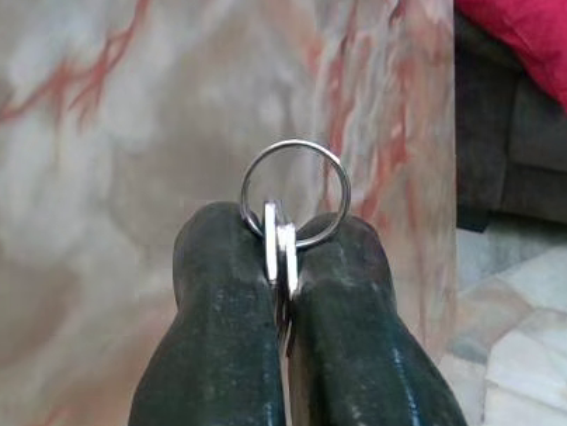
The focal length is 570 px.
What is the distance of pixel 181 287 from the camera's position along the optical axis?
80mm

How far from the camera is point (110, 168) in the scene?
217 mm

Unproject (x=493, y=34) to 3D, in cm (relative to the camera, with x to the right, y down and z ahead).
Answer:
(35.4, -30.5, 101.2)

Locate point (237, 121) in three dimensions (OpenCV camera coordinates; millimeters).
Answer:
(-24, -46, 284)

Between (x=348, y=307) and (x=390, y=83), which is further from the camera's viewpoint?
(x=390, y=83)

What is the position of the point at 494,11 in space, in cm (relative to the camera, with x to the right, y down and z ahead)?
(34.6, -33.3, 98.2)

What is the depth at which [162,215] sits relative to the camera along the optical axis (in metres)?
0.247

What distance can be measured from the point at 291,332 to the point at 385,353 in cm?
1.9

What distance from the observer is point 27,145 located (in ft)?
0.604

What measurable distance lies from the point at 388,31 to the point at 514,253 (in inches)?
35.53

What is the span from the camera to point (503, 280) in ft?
3.793

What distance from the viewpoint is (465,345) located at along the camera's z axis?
1.037 metres

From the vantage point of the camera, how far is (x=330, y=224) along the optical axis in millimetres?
97

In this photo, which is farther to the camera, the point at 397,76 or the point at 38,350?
the point at 397,76

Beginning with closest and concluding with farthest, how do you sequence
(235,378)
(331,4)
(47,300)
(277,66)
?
1. (235,378)
2. (47,300)
3. (277,66)
4. (331,4)

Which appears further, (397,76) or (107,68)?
(397,76)

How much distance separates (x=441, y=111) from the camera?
0.583 metres

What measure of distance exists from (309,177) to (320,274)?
0.916 feet

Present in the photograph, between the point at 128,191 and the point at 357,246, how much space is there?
15.7cm

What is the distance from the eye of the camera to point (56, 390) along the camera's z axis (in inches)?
8.37

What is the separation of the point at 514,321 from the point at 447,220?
511mm

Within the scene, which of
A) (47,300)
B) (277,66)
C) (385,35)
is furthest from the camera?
(385,35)

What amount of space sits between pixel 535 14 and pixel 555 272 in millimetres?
496
